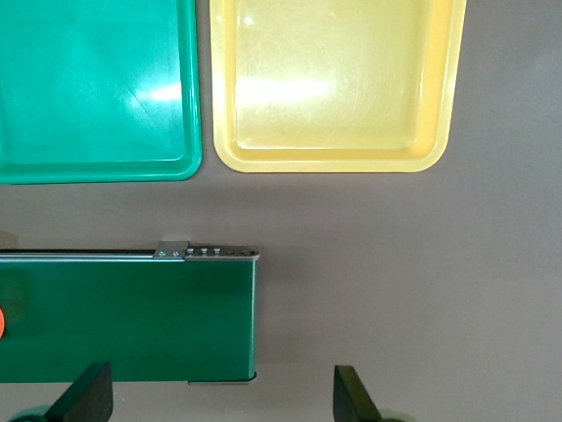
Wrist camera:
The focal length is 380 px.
> Is the yellow tray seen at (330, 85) within a radius of 71 cm around the gripper fingertips? Write 1 for yes and 0 for no.
1
